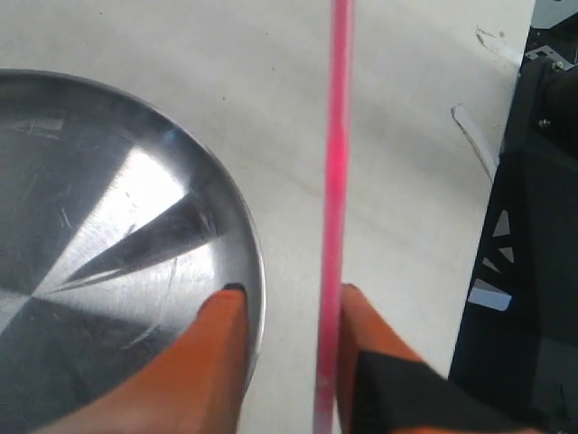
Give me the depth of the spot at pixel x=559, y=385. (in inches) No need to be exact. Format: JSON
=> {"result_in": 17}
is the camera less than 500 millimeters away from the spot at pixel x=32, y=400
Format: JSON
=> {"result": true}
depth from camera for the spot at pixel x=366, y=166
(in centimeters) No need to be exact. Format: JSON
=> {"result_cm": 34}
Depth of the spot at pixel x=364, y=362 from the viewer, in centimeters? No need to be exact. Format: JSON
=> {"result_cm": 8}
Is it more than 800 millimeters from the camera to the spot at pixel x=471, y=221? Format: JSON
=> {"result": false}
